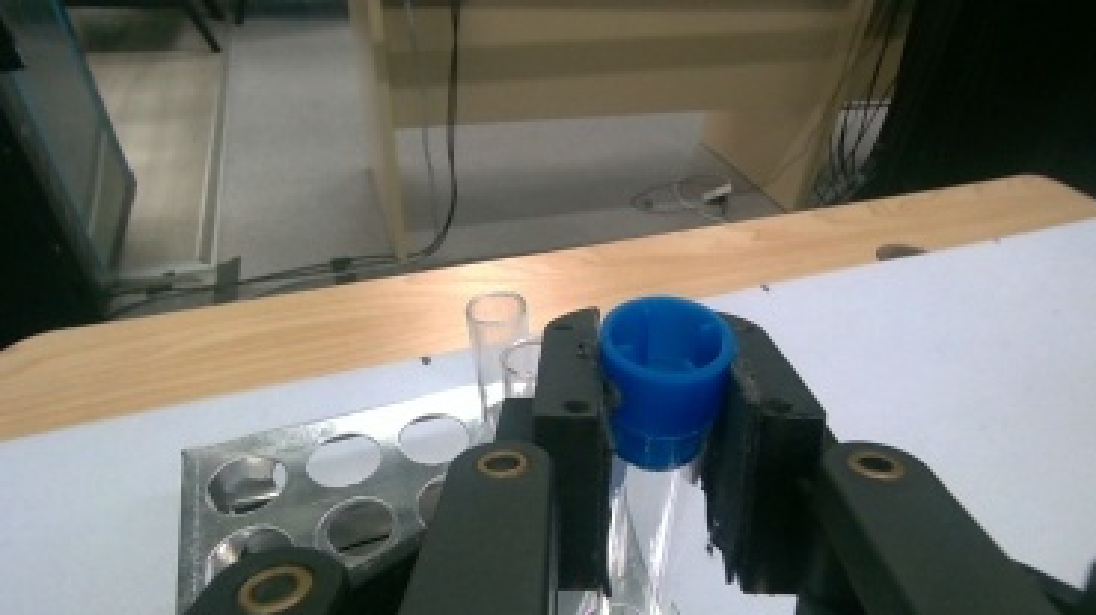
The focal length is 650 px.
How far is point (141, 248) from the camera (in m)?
1.565
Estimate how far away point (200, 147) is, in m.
2.026
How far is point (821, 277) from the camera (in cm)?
39.5
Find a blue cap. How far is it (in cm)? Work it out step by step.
Pixel: (666, 340)
Endpoints: (668, 298), (668, 467)
Apparent span = 467 − 298 = 169 px
Actual span ≈ 2.8 cm
Depth = focal length × actual span / apparent span = 650 × 2.8 / 169 = 10.8 cm
